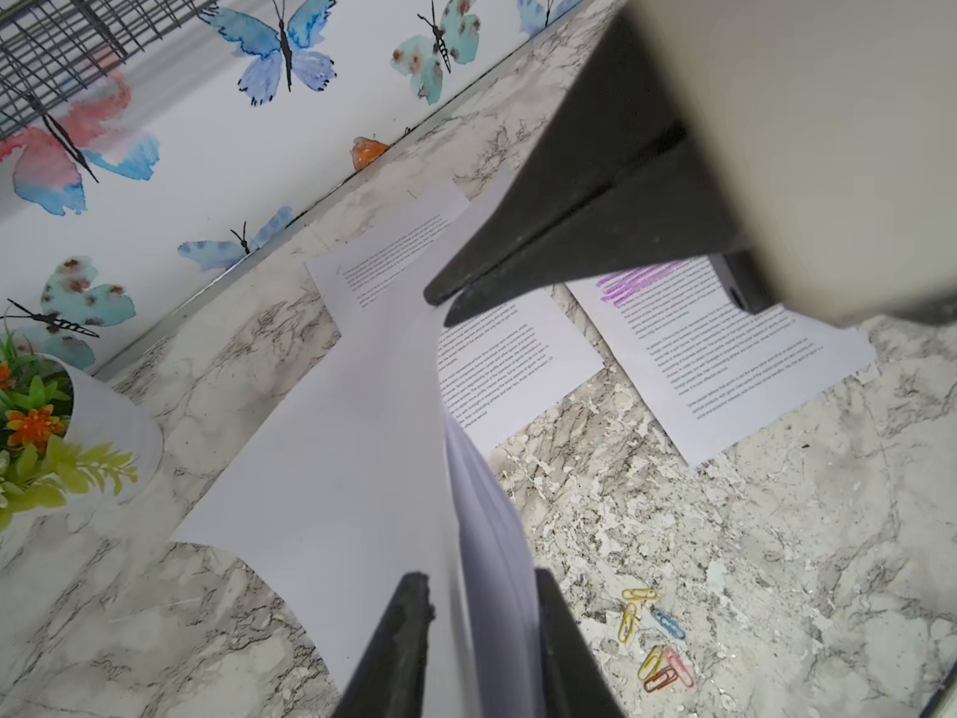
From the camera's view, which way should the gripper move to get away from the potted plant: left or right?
right
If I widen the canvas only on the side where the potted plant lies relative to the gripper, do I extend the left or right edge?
left
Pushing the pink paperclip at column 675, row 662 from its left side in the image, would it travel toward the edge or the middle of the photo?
the edge
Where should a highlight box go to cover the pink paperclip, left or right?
right
